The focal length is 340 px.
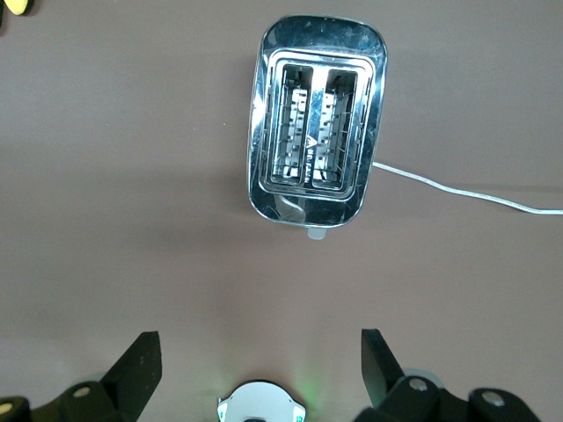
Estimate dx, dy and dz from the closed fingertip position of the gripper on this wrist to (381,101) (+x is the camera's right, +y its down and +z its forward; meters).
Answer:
(0.125, -0.189, 0.231)

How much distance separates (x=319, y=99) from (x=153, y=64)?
0.332 metres

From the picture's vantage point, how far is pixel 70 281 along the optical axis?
67.9 centimetres

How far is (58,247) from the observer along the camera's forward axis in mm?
661

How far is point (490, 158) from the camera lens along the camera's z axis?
0.573 metres

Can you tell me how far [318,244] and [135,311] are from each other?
398mm

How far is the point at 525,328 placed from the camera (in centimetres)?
64.8

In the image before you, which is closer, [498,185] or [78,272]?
[498,185]

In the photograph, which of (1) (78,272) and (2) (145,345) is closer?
(2) (145,345)

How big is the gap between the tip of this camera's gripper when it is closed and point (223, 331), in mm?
566

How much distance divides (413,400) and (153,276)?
64.3 centimetres

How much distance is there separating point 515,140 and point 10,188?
909 millimetres

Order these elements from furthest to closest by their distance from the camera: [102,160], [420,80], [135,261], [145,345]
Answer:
[135,261] → [102,160] → [420,80] → [145,345]

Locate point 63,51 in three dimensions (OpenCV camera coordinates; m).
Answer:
(-0.372, -0.273, 0.570)

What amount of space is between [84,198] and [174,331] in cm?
31.6

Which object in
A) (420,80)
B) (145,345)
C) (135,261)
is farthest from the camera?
(135,261)

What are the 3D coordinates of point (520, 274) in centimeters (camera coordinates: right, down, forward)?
(43.7, 11.5, 62.2)

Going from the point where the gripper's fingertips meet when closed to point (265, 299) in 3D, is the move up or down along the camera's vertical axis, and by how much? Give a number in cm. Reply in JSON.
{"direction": "down", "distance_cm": 11.0}

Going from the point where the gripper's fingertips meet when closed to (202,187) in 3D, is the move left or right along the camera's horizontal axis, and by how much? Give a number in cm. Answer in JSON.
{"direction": "left", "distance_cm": 13.5}

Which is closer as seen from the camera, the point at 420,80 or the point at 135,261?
the point at 420,80

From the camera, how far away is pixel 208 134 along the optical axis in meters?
0.591

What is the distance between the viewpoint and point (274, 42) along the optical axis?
385 millimetres

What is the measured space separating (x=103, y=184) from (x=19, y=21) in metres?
0.293

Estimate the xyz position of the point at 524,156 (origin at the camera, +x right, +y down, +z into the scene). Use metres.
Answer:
(0.407, -0.094, 0.569)

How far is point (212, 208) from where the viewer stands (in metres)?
0.624

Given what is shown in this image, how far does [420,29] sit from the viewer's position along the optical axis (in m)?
0.531

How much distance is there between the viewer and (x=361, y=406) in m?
0.718
